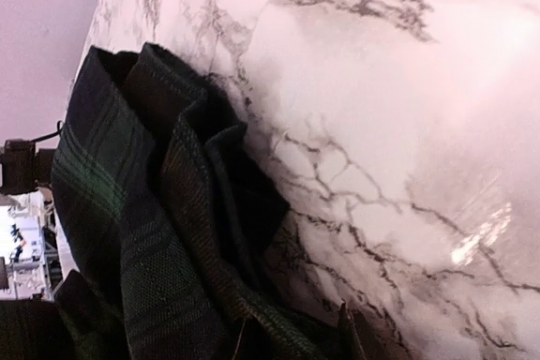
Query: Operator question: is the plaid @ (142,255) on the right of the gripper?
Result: No
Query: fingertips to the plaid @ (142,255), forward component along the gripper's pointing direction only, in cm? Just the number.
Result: 2.3
